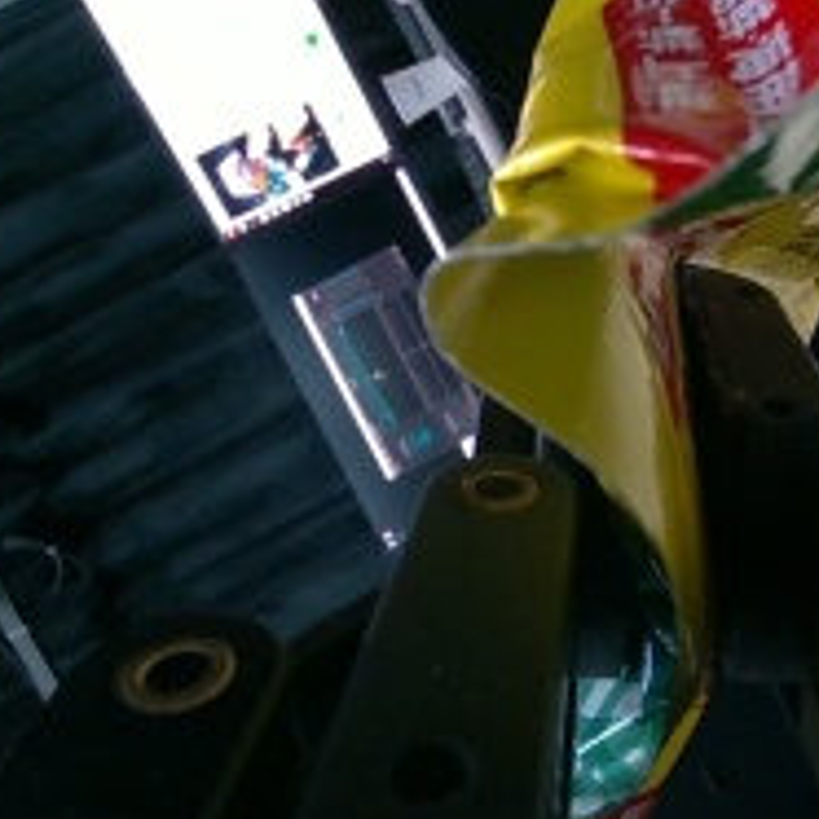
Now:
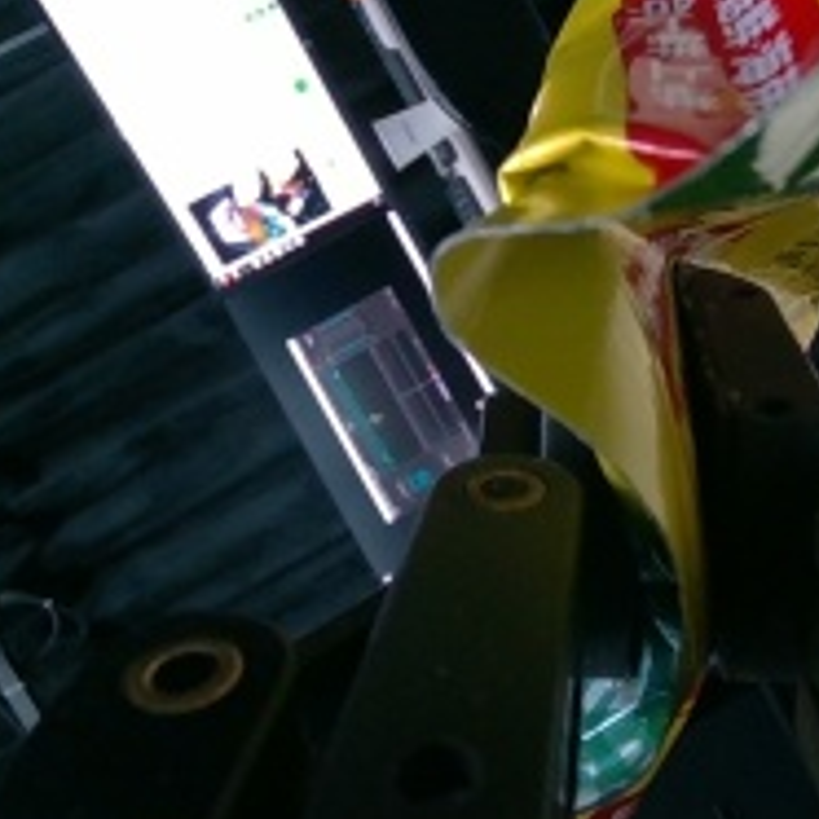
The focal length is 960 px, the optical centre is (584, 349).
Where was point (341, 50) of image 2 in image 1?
[352, 4]
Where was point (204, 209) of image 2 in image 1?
[213, 161]
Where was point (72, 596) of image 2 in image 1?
[76, 544]
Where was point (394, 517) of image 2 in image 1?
[395, 474]
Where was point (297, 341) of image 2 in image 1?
[302, 297]
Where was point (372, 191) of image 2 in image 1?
[380, 148]
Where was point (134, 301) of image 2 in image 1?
[143, 253]
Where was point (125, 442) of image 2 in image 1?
[131, 393]
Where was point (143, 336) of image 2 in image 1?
[150, 289]
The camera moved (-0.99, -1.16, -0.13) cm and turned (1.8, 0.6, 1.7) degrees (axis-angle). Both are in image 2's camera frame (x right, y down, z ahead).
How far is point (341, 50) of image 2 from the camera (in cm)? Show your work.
Same point in image 1: (352, 4)
Lens distortion: small
With the camera's turn undone = (352, 4) rotated by (-1.8, -0.6, -1.7) degrees = (334, 44)
Parallax in x = 334 − 341 = -7 px, too small to triangulate
Depth ≈ 181.4 cm
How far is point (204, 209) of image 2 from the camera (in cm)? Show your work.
Same point in image 1: (213, 161)
Lens distortion: small
With the camera's turn undone = (213, 161) rotated by (-1.8, -0.6, -1.7) degrees = (198, 203)
Parallax in x = 198 − 204 = -6 px, too small to triangulate
Depth ≈ 181.6 cm
